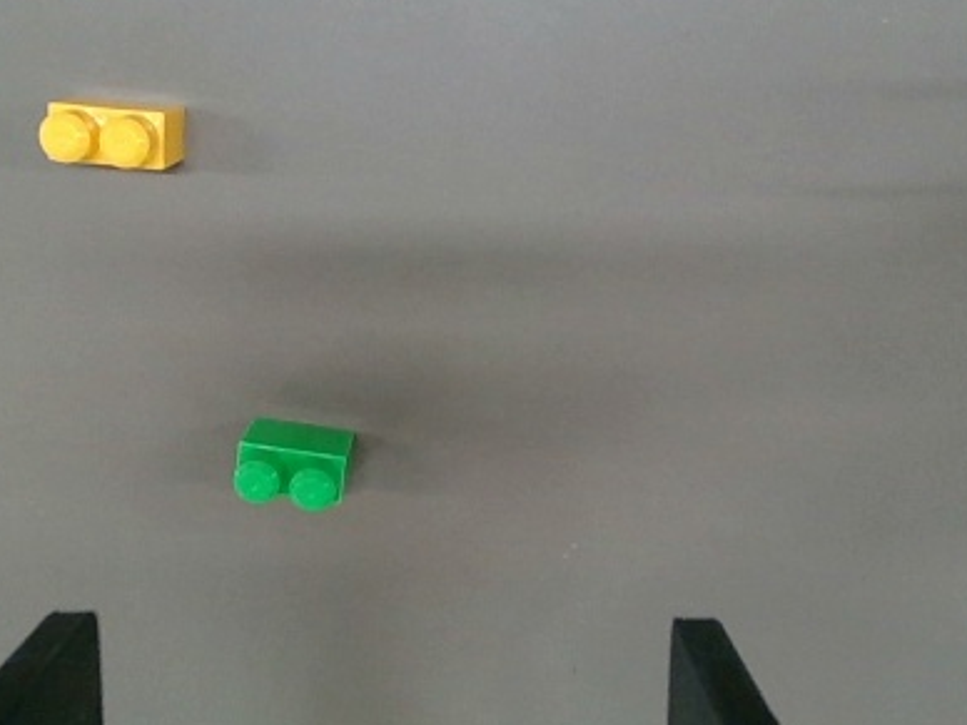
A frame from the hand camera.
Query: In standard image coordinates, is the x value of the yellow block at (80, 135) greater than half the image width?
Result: no
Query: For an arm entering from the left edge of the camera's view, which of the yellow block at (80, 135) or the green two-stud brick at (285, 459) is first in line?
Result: the yellow block
